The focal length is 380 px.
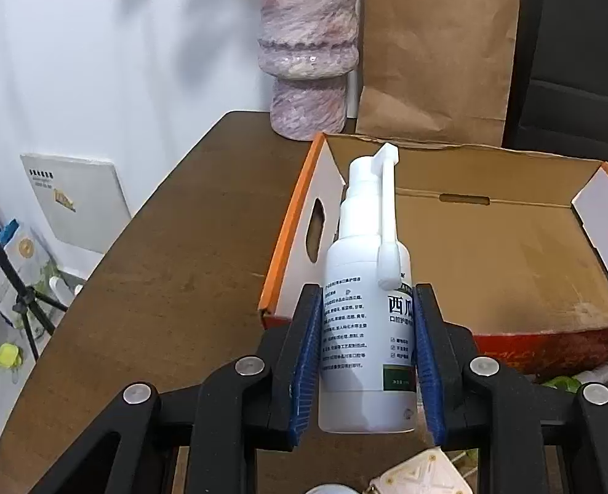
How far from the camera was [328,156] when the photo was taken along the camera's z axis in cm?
37.0

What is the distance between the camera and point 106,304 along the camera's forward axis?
0.31m

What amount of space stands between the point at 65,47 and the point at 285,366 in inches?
33.23

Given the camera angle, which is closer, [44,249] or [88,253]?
[88,253]

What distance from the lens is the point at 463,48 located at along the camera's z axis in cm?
39.1

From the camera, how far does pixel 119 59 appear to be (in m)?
0.60

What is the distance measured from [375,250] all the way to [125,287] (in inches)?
11.19

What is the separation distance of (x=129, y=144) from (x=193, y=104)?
0.21 m

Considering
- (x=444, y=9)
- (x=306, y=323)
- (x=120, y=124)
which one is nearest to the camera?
(x=306, y=323)

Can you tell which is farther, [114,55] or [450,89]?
[114,55]

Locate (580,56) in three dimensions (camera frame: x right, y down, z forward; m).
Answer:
(0.319, -0.218, 0.315)

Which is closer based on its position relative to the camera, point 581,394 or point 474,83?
point 581,394

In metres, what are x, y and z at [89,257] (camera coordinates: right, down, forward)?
(-0.687, 0.055, 1.073)

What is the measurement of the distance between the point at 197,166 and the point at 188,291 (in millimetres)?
204

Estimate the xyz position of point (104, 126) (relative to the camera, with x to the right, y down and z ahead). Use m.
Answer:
(-0.443, -0.240, 0.715)

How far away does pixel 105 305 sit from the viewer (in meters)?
0.31

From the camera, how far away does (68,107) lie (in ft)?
2.32

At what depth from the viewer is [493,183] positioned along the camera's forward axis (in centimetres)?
36.7

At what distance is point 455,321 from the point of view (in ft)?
0.91

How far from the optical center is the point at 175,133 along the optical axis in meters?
0.68

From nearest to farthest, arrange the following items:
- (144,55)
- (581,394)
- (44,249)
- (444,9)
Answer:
(581,394) → (444,9) → (144,55) → (44,249)

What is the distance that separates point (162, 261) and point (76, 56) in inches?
23.23

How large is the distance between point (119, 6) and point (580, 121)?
762 millimetres
